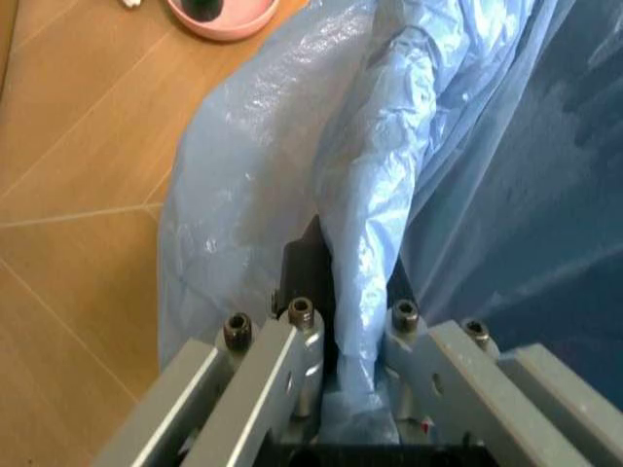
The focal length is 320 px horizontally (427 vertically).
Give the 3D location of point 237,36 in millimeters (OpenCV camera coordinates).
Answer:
(-120, -248, 525)

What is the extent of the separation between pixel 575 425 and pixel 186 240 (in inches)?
6.28

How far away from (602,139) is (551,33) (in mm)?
57

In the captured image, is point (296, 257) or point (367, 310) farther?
point (296, 257)

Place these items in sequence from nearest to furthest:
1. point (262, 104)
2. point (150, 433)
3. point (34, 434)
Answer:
1. point (150, 433)
2. point (262, 104)
3. point (34, 434)

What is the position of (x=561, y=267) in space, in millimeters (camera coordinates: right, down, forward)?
(170, 16, 212)

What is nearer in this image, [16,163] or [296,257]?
[296,257]

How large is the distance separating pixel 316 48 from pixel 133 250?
0.340 m

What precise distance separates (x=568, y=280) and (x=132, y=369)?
42.7 cm

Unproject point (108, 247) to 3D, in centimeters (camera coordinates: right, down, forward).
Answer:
(-26.1, 1.2, 40.9)

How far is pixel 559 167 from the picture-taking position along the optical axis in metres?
0.194

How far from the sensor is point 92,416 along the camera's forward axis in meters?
0.354

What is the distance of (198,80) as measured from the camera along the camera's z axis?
505 millimetres

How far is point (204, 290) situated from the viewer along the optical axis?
0.161 m

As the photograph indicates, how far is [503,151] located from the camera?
198 millimetres

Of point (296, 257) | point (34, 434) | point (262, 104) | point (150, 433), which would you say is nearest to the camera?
point (150, 433)

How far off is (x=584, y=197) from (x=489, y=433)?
0.187m

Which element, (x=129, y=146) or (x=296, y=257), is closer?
(x=296, y=257)

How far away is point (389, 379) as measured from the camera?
0.325ft

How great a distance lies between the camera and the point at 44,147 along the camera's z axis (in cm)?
43.7

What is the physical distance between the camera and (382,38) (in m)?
0.125

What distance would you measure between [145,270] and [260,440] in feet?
1.293

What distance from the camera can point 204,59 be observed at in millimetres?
518
